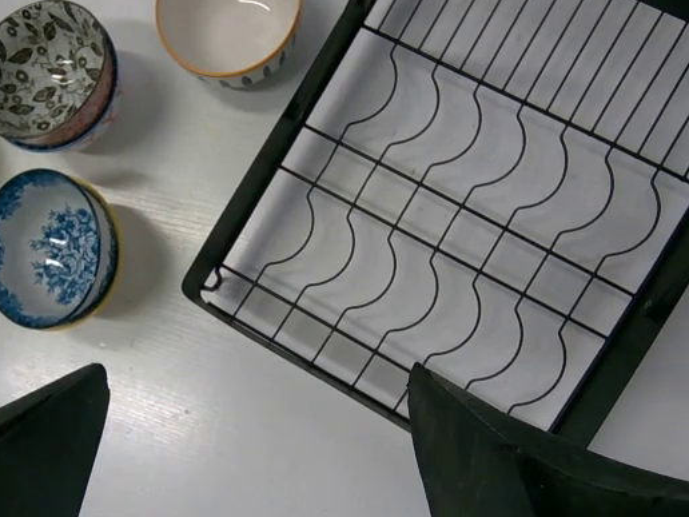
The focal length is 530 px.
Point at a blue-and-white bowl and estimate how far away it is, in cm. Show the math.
Position in the image: (42, 242)
Edge pixels: (24, 326), (60, 173)
Span in the image = √((60 − 24)² + (326 − 173)²) = 157 px
Actual span ≈ 11.8 cm
Distance from the camera = focal length × actual span / span in the image = 530 × 11.8 / 157 = 39.8 cm
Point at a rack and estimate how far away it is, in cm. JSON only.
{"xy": [464, 201], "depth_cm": 39.4}
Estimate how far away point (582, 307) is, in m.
0.378
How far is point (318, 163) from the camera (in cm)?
41.9
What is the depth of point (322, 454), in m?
0.421
